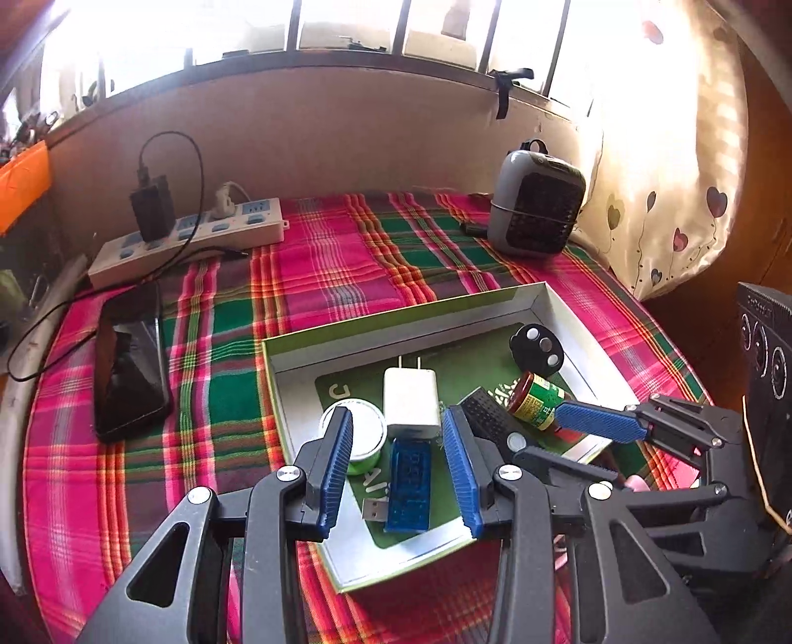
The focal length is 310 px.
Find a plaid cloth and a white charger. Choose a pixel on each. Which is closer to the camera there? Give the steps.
Plaid cloth: at (353, 255), depth ~ 30.9 cm
White charger: at (411, 405), depth ~ 17.4 cm
Depths: 17.4 < 30.9
Answer: white charger
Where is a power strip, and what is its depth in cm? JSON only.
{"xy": [254, 224], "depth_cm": 28.5}
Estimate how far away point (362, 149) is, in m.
0.370
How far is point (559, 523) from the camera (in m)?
0.061
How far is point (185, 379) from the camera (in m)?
0.182
